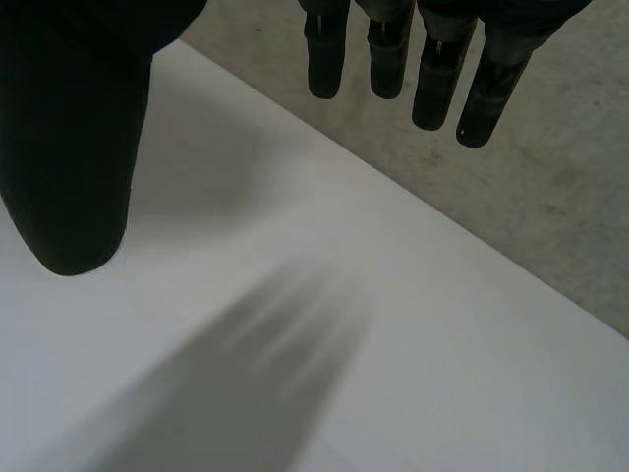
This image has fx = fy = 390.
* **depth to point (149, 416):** 0.306 meters
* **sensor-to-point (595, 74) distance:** 0.550 meters
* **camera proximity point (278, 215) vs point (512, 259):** point (278, 215)
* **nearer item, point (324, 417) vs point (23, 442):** point (23, 442)
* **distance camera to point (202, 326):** 0.374 meters
